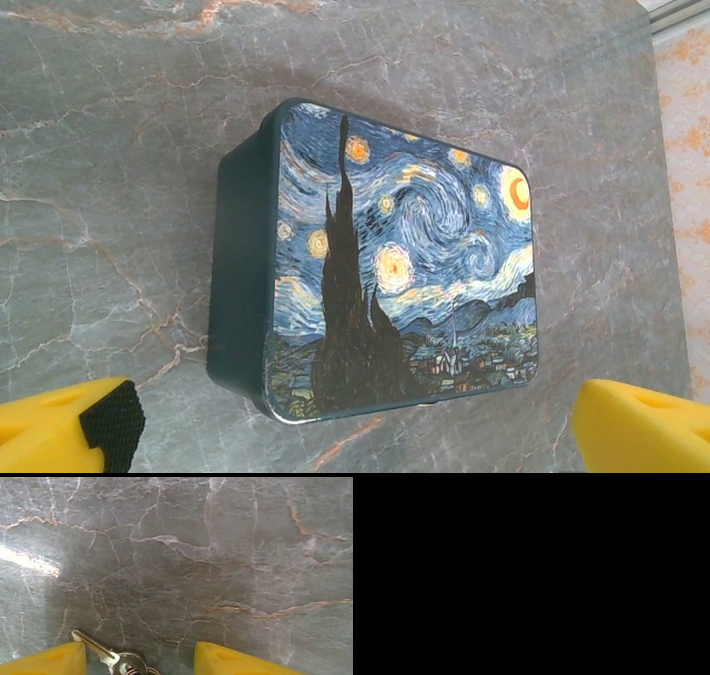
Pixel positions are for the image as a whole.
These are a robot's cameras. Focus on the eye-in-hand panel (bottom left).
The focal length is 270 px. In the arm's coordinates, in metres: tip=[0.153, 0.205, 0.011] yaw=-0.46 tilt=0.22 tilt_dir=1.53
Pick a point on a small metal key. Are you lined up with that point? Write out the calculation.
Small metal key: pixel (95, 644)
Spot straight below the gripper: (140, 654)
Gap right in the picture ≈ -0.016 m
Gap up in the picture ≈ 0.003 m
Picture right, in the arm's axes = (cos(yaw), sin(yaw)) = (cos(-0.46), sin(-0.46)) = (0.896, -0.444)
Picture up, in the arm's axes = (-sin(yaw), cos(yaw)) = (0.444, 0.896)
Move = gap right · picture right + gap up · picture up = -0.016 · (0.896, -0.444) + 0.003 · (0.444, 0.896) = (-0.013, 0.010) m
Target = tip + move = (0.153, 0.205) + (-0.013, 0.010) = (0.140, 0.215) m
Length of the move = √((-0.013)² + 0.010²) = 0.016 m
Lined up (within 0.02 m)? 0.016 < 0.02, so yes
